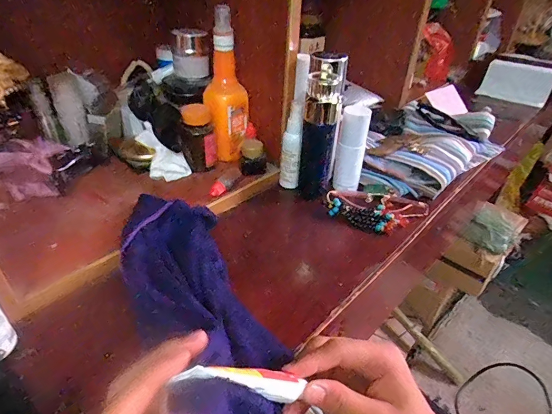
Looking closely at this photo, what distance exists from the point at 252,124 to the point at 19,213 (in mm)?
319

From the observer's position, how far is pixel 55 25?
19.43 inches

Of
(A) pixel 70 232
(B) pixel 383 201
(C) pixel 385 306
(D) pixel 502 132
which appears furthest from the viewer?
(C) pixel 385 306

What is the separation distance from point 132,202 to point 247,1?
0.962 feet

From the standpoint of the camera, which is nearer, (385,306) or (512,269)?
(385,306)

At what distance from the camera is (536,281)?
4.272 ft

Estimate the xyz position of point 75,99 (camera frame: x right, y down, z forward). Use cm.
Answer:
(-28.5, -15.3, 51.6)

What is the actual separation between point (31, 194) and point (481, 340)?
1.29m

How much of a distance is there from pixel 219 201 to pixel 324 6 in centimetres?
49.0

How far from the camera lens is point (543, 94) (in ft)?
2.84

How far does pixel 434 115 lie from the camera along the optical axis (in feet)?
2.28

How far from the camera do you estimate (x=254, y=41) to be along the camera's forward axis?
479 mm

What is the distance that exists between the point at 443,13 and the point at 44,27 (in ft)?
2.83

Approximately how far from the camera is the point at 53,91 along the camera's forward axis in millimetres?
499

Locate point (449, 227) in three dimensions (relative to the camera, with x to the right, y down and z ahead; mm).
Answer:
(473, 57, 989)

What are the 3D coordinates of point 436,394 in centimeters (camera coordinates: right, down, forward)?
(46.7, 54.3, 105.2)

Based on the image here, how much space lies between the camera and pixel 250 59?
495mm

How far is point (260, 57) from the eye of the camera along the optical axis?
48.2 cm

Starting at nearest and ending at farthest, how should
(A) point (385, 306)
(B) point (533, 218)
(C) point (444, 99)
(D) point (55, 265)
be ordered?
(D) point (55, 265)
(C) point (444, 99)
(A) point (385, 306)
(B) point (533, 218)

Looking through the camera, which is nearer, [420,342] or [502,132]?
[502,132]

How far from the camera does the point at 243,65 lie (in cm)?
50.6

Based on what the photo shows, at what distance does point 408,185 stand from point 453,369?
2.689 feet

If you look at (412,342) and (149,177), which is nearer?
(149,177)
